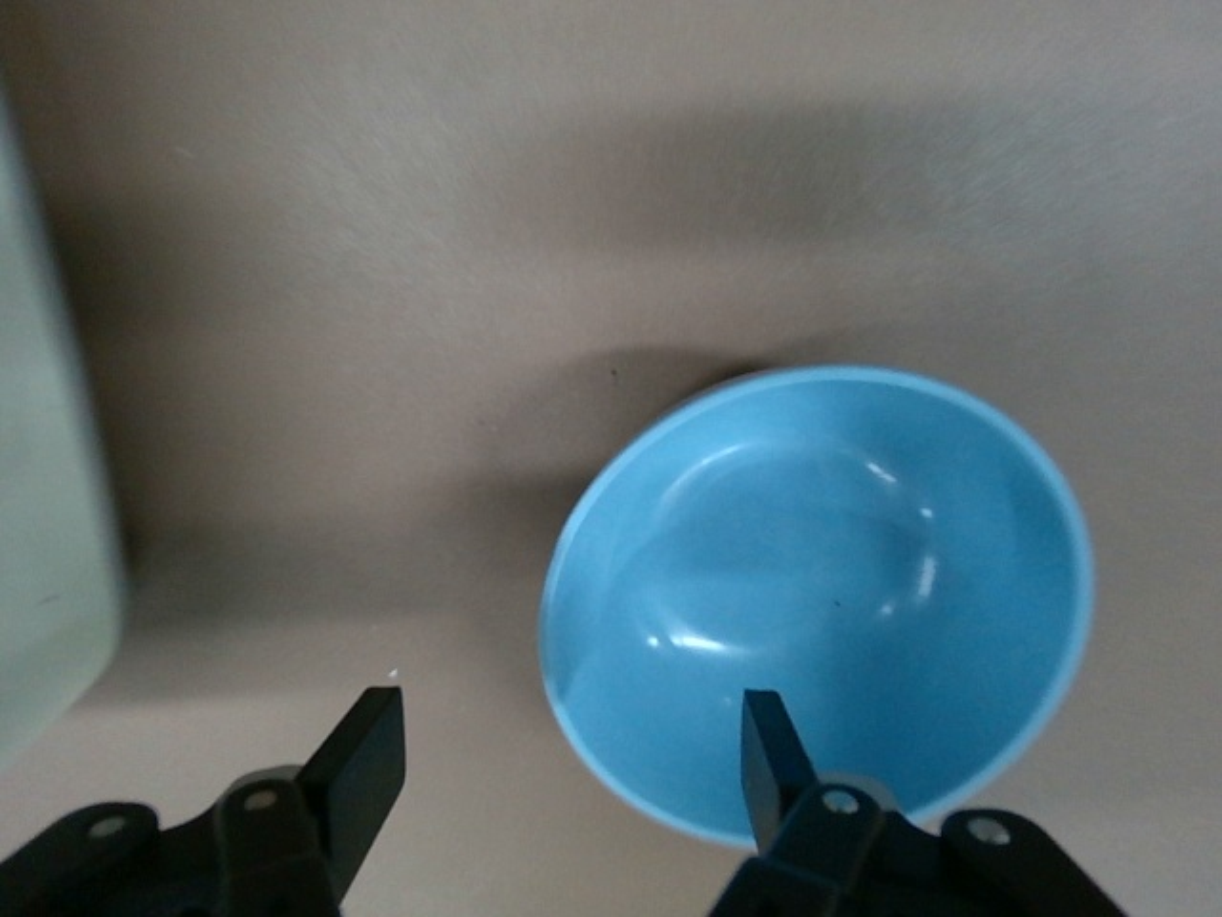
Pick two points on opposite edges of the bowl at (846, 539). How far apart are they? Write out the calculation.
Actual size: about 14.0 cm
Edges: (541, 639), (1091, 562)
Size in pixels = sqrt((1091 - 541)^2 + (639 - 562)^2) = 555 px
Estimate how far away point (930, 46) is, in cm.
18.0
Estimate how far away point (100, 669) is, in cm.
21.6
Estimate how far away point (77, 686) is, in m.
0.20
